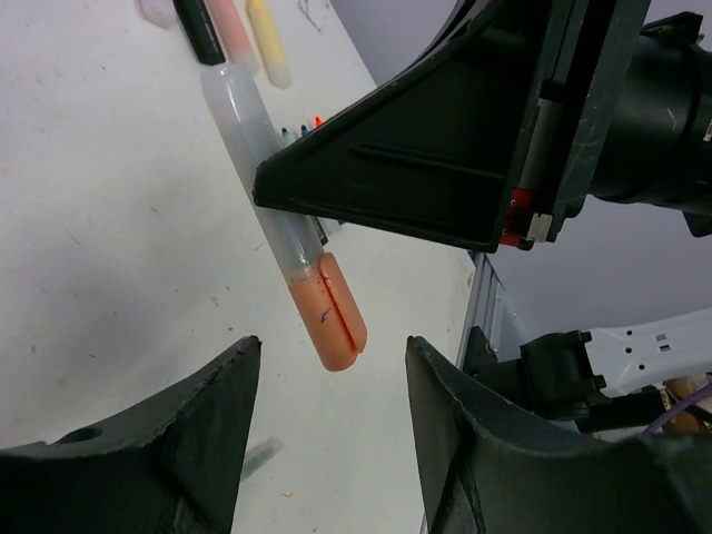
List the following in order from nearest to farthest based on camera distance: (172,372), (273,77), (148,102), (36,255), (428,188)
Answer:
(428,188) → (36,255) → (172,372) → (148,102) → (273,77)

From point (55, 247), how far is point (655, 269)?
78.4 centimetres

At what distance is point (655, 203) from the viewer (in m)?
0.164

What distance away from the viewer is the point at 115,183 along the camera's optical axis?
244mm

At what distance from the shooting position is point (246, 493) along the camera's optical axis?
249mm

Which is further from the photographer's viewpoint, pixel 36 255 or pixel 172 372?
pixel 172 372

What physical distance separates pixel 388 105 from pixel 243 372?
0.091m

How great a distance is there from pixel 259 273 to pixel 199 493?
9.26 inches

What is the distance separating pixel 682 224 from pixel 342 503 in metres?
0.642

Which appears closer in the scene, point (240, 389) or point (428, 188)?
point (240, 389)

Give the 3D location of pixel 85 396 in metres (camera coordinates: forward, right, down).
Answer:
(0.198, -0.128, 0.058)

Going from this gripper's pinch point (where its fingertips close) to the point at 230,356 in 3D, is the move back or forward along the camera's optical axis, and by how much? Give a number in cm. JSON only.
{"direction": "back", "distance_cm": 2.7}

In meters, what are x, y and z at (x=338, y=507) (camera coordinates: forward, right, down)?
(0.304, -0.017, 0.168)

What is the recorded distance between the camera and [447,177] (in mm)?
138

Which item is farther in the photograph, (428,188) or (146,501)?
(428,188)

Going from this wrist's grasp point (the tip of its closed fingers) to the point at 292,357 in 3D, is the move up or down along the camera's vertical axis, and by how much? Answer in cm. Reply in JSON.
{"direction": "down", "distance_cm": 3.9}

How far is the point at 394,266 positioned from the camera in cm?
48.9

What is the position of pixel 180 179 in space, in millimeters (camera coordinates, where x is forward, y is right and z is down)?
(283, -119, -59)

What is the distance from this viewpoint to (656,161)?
5.68 inches

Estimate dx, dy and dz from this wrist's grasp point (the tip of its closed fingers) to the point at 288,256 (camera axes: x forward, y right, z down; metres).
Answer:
(0.007, -0.018, -0.029)

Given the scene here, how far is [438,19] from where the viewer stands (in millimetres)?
597

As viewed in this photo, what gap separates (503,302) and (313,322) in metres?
0.665

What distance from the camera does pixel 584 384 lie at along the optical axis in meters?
0.433

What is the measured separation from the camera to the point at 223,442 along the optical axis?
102 millimetres

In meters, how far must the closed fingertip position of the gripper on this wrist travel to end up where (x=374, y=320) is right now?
0.273

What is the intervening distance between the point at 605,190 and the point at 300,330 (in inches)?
9.16

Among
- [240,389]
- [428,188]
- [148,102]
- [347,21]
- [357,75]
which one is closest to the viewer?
[240,389]
